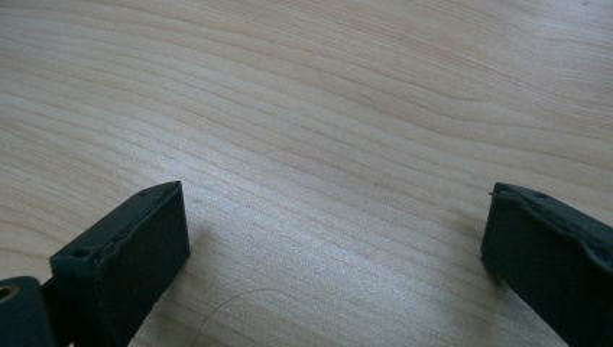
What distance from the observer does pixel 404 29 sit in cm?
14.1

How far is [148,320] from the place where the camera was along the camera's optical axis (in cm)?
8.8

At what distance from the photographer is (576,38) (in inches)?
5.41

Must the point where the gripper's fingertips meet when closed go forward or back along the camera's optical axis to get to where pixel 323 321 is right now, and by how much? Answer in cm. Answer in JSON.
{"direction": "back", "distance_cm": 2.4}

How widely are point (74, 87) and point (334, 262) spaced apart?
4.90 inches

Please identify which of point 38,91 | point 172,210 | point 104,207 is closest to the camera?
point 172,210

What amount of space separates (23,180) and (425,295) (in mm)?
138

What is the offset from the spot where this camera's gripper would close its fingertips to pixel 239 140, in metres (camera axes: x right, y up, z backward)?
(-0.033, 0.018, -0.003)

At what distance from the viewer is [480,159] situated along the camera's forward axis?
0.111 meters

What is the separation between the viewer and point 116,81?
0.128 m

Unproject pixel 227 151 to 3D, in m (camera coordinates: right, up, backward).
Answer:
(-0.028, 0.008, -0.113)

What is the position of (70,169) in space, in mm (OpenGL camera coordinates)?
(-83, 1, -110)

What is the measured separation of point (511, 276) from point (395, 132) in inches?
2.35

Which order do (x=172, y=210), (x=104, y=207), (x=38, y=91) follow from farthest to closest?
(x=38, y=91), (x=104, y=207), (x=172, y=210)

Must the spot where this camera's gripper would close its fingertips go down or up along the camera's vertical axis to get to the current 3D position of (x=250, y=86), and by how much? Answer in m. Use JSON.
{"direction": "up", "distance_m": 0.042}

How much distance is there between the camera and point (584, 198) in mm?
104

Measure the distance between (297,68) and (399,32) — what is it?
5.1cm

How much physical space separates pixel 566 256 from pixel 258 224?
77mm

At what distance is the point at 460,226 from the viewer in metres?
0.100

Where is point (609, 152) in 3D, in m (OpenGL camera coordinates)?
(0.108, 0.007, -0.112)

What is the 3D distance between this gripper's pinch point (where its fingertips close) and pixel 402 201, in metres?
0.025

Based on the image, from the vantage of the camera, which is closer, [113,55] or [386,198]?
[386,198]

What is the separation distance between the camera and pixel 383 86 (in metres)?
0.126

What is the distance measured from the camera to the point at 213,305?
9.0 centimetres

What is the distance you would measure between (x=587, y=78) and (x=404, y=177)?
92 millimetres

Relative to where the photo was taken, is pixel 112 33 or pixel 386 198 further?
pixel 112 33

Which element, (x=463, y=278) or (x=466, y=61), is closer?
(x=463, y=278)
